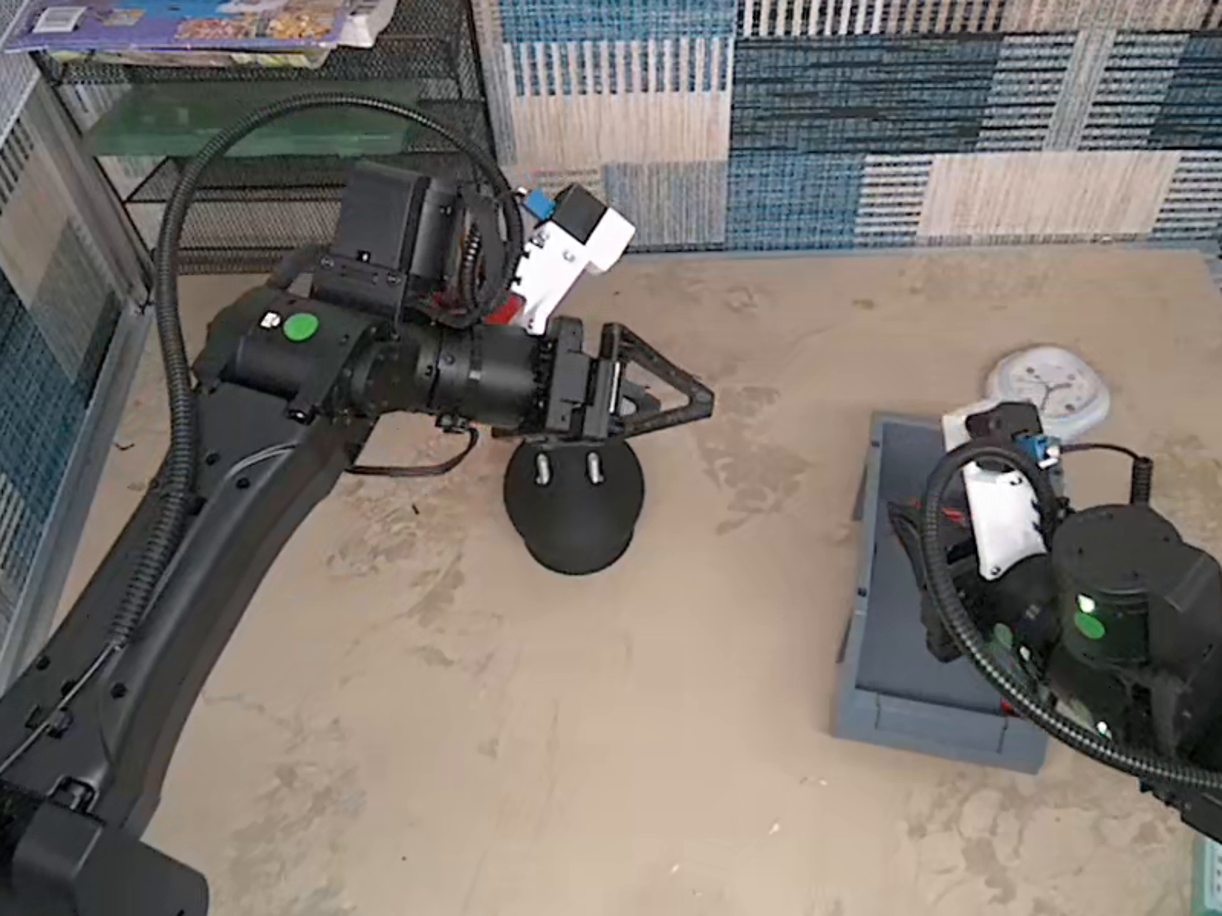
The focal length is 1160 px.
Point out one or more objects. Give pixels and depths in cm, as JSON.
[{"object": "green board on shelf", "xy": [182, 118], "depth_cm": 100.0}]
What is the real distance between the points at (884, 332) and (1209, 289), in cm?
35.3
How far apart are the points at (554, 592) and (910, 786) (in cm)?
32.8
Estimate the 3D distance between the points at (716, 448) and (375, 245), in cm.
56.0
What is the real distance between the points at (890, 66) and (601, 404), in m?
0.639
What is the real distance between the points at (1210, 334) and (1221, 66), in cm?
26.2
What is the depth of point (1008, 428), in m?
0.606
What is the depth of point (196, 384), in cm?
51.5
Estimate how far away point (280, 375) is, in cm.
52.5
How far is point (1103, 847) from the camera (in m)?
0.853
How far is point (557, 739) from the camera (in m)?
0.911
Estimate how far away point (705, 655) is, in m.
0.947
